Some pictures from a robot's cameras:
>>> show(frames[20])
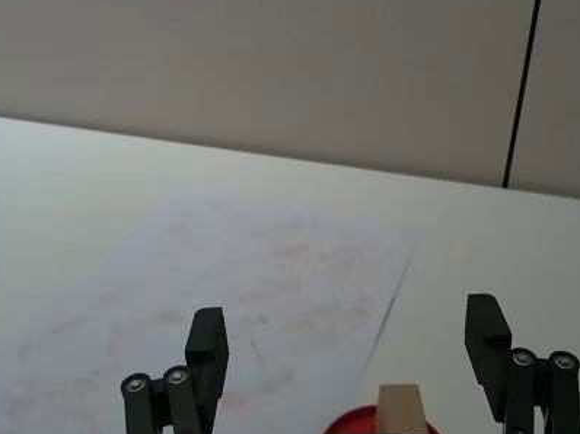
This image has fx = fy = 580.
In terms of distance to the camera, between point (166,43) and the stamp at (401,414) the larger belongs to point (166,43).
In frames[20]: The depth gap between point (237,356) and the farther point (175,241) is 92 millimetres.
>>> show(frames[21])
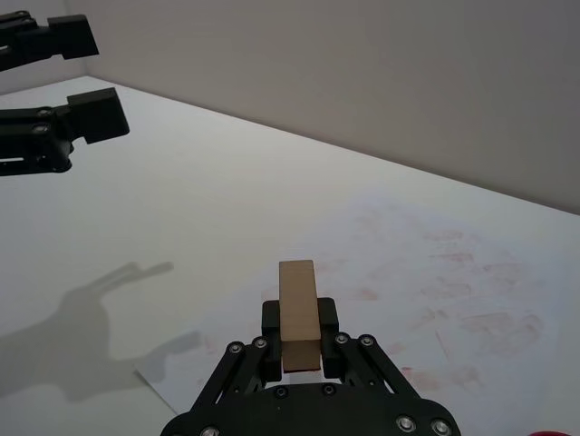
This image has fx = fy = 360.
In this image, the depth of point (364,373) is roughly 138 millimetres.
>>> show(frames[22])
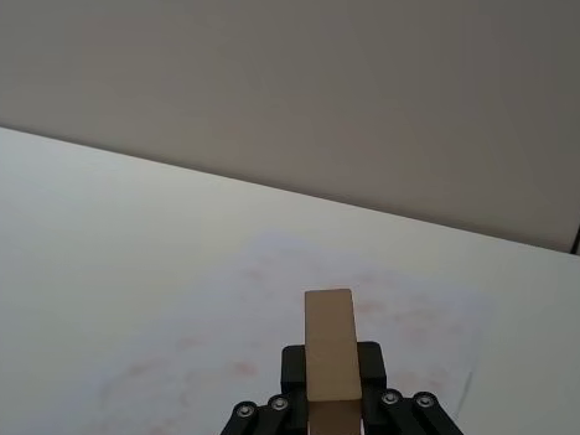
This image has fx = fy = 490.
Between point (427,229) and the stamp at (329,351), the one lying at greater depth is point (427,229).
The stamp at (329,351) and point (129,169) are 435 millimetres apart.
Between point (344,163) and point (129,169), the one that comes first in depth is point (344,163).
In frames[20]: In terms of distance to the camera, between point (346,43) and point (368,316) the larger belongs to point (346,43).
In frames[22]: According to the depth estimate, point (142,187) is 511 millimetres from the camera.
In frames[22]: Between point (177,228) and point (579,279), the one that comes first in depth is point (579,279).
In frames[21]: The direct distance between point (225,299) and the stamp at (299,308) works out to 130 millimetres.
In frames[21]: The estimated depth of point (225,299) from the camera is 284 millimetres.
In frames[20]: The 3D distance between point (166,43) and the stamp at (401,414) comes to 395 millimetres.
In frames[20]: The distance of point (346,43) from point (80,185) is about 258 millimetres.
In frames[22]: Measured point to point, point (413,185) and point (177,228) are 218 millimetres apart.
